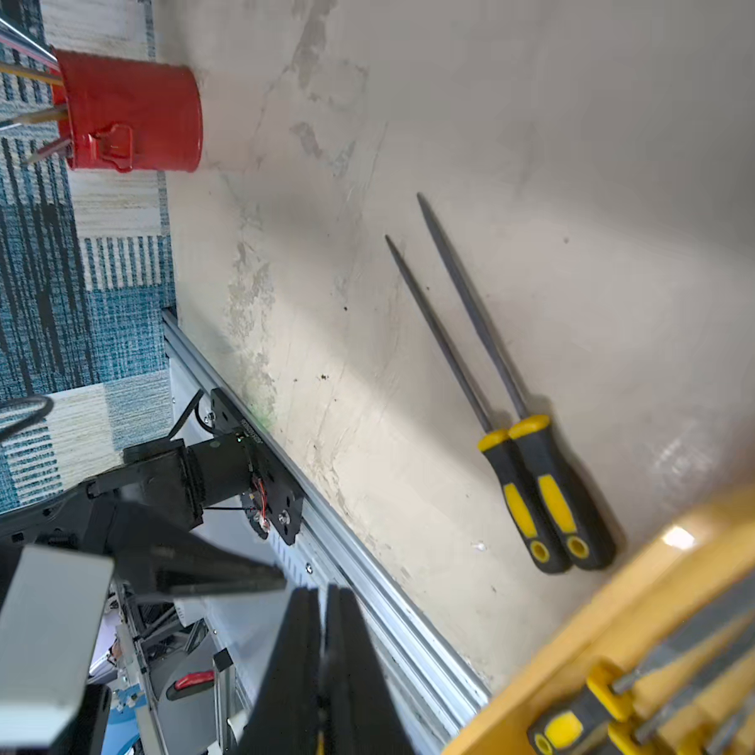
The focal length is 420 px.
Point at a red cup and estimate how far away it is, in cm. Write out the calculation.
Position in the image: (134, 124)
Edge pixels: (68, 111), (201, 111)
Span in pixels = 201 - 68 = 133 px
Physical span ~ 11.6 cm
Distance = focal length * physical span / span in pixels = 420 * 11.6 / 133 = 36.6 cm
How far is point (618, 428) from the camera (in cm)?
16.4
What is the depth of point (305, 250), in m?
0.317
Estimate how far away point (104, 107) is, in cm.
37.2
